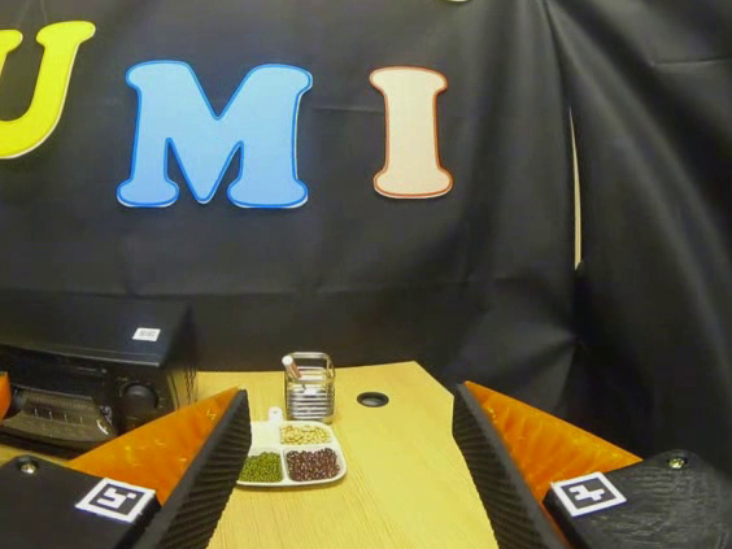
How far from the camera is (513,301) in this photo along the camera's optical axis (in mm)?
905

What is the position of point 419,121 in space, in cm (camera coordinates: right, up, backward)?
(11.4, 35.3, -79.2)

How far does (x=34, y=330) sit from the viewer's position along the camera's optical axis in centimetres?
40.6

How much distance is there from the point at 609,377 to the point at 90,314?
1.02 metres

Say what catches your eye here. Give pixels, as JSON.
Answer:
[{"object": "table", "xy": [356, 548]}]

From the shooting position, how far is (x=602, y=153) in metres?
0.81

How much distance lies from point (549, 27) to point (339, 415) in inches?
45.68

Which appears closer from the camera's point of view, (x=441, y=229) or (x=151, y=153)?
(x=151, y=153)

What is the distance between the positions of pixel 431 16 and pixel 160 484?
102.7cm

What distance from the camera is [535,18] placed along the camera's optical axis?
2.774 feet

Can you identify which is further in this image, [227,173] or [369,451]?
[227,173]

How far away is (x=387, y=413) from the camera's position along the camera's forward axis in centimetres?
65.1

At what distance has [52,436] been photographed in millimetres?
362

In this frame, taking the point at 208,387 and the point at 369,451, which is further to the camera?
the point at 208,387

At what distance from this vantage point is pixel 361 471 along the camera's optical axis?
1.613ft

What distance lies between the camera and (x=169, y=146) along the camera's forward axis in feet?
2.16

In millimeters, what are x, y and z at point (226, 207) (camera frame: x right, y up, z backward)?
(-255, 136, -717)

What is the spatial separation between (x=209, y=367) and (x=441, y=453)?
1.545 ft
